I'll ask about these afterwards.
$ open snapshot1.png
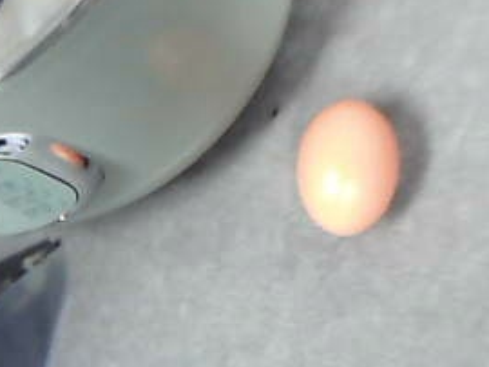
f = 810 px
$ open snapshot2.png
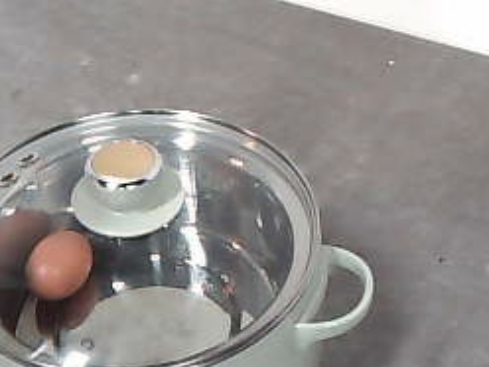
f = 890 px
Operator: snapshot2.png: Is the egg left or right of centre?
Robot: Left
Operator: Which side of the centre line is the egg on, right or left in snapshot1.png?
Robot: Right
